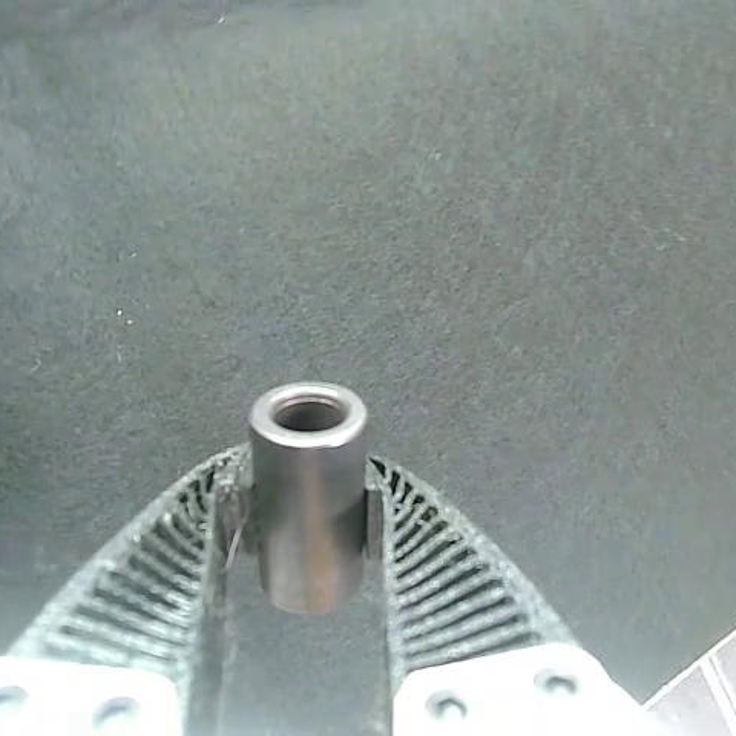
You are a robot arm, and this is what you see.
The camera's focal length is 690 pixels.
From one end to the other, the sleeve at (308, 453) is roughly 4.1 cm.
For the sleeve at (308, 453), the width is 2.0 cm.
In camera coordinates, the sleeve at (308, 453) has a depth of 10.9 cm.
